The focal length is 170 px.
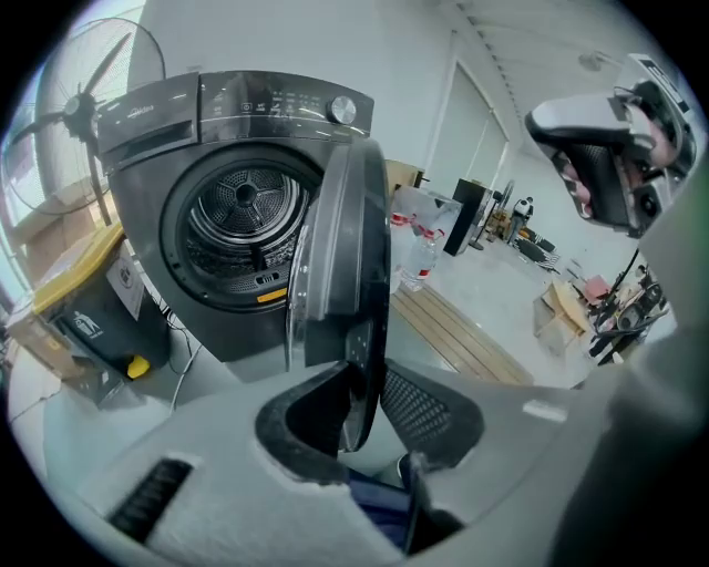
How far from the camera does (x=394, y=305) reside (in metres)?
1.095

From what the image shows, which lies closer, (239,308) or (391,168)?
(239,308)

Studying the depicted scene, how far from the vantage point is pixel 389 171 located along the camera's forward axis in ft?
4.362

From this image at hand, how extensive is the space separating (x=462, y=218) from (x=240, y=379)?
272.5 cm

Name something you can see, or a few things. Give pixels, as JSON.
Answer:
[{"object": "door", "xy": [346, 256]}, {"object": "washing machine", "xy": [223, 145]}]

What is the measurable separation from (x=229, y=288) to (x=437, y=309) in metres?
1.329

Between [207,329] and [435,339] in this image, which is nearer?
[207,329]

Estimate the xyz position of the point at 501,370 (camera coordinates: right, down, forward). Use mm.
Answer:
(904, 571, 796)

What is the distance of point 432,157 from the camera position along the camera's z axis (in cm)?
153.4

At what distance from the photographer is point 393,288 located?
116.9 centimetres

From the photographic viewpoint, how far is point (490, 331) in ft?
4.094

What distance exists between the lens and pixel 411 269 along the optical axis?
1.248 metres

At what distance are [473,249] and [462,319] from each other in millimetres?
2123

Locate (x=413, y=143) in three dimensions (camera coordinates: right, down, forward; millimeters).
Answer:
(532, -1343, 1314)

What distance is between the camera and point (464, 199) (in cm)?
191.4

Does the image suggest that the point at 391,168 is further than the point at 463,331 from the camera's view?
Yes

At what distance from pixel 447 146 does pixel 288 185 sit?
2334 mm

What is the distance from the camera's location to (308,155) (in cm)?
31.3
